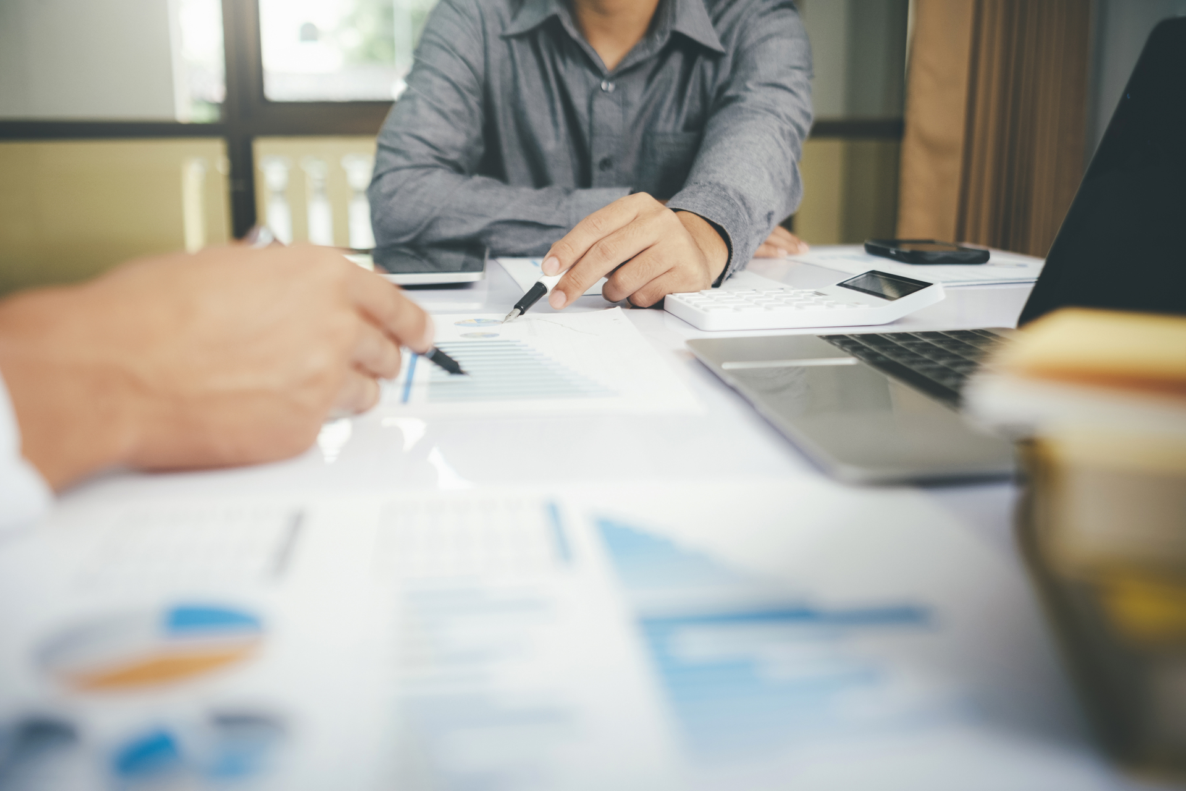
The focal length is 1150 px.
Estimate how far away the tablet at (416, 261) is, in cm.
101.4
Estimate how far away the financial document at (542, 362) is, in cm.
66.9
